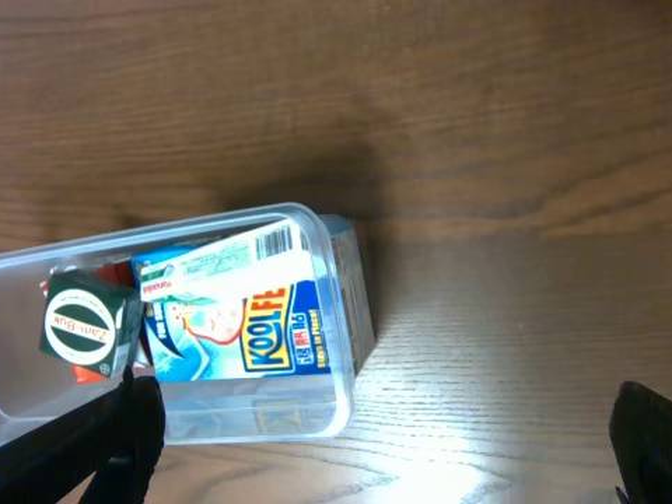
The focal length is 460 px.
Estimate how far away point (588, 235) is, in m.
0.298
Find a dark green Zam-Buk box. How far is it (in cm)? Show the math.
Position in the image: (93, 307)
Edge pixels: (47, 305), (137, 339)
Size in the image = √((137 − 47)² + (339 − 305)²) = 96 px
Actual size ≈ 6.6 cm
Depth = focal length × actual size / size in the image = 460 × 6.6 / 96 = 31.6 cm
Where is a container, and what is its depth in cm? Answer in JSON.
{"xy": [13, 389], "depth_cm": 36.2}
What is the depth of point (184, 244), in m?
0.293
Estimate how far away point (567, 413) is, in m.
0.316
